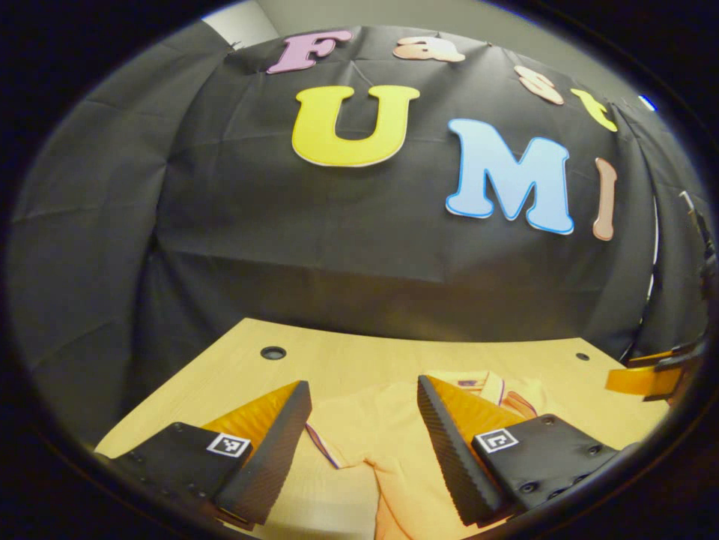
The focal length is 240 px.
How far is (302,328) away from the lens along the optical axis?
64.3cm

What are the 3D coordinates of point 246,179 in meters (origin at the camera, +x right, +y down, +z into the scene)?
(-0.331, -0.303, 0.604)

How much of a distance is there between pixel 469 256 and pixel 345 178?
0.393m

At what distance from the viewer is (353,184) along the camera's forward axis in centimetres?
58.3

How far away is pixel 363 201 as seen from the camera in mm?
587

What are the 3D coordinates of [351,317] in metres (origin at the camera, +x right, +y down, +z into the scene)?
(-0.021, 0.144, 0.628)

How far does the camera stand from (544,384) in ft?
1.254

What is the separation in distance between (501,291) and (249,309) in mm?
731

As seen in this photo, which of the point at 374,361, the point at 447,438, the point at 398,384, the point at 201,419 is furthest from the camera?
the point at 374,361

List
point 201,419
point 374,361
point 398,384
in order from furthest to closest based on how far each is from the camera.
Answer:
point 374,361, point 398,384, point 201,419

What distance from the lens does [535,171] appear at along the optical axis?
0.509 m

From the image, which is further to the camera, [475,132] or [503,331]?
[503,331]

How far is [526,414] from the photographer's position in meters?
0.275

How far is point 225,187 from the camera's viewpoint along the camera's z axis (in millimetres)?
611

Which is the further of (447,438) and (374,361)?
(374,361)

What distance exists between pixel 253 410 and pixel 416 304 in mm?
547

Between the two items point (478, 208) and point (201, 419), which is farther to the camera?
point (478, 208)

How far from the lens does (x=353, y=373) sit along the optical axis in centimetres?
45.8

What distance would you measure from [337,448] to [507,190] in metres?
0.743

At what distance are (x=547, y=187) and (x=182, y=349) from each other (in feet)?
4.694

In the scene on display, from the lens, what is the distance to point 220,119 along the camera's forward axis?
0.589 metres

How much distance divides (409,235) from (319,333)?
0.374 meters

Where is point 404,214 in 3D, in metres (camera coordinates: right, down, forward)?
(0.114, -0.160, 0.581)
